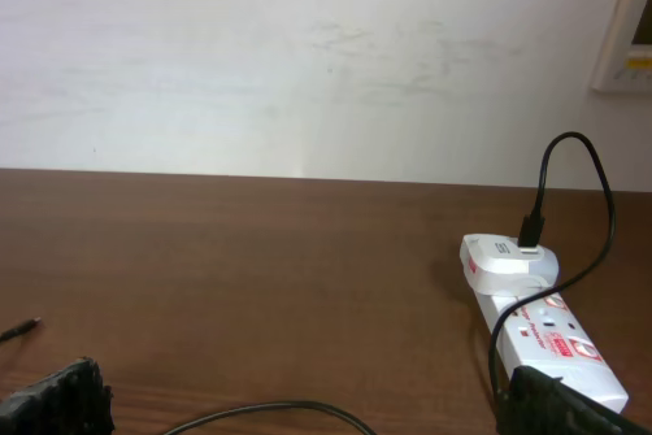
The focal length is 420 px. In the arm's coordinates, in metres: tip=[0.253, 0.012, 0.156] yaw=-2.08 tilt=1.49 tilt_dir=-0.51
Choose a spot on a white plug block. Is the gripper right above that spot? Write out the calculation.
White plug block: at (543, 342)
Where the gripper would land: below the picture
Gap right in the picture ≈ 0.171 m
Gap up in the picture ≈ 0.162 m
Picture right, in the arm's axes = (cos(yaw), sin(yaw)) = (cos(-2.08), sin(-2.08)) = (-0.487, -0.873)
Picture up, in the arm's axes = (-sin(yaw), cos(yaw)) = (0.873, -0.487)
Move = gap right · picture right + gap up · picture up = 0.171 · (-0.487, -0.873) + 0.162 · (0.873, -0.487) = (0.058, -0.228) m
Goal = tip + move = (0.253, 0.012) + (0.058, -0.228) = (0.311, -0.216) m
Distance to move = √(0.058² + (-0.228)²) = 0.235 m
Lined up (within 0.02 m)? 0.235 ≥ 0.02, so no
